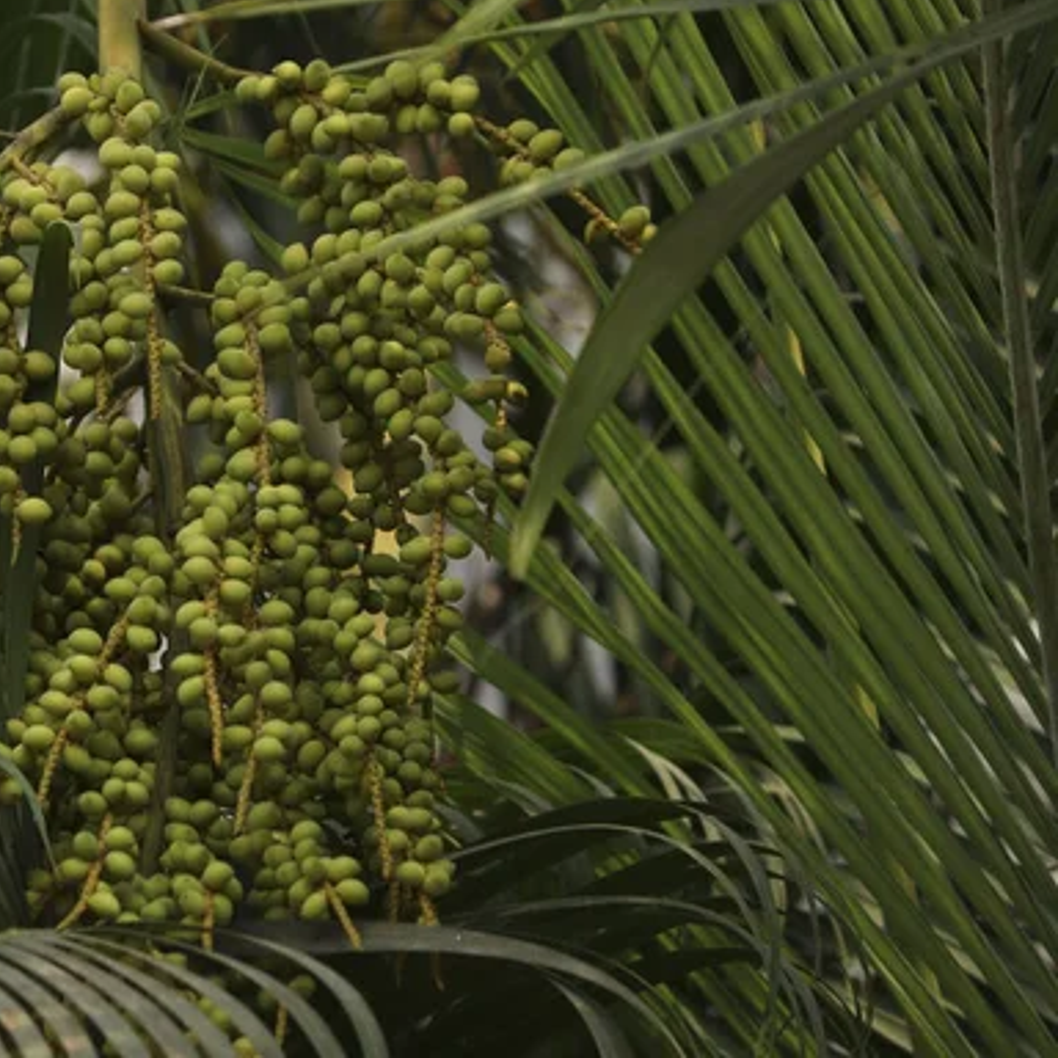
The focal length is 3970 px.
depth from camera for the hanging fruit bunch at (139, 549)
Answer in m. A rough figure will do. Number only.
2.5

